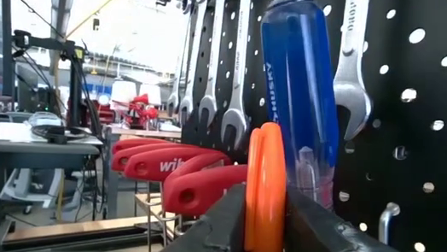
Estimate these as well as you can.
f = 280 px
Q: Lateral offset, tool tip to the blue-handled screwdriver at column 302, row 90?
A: 1.5 centimeters to the right
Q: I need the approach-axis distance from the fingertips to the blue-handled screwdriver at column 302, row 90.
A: 1.4 centimeters
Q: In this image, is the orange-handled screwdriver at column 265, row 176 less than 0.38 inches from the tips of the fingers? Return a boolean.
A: false
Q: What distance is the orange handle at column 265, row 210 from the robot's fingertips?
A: 2.1 centimeters
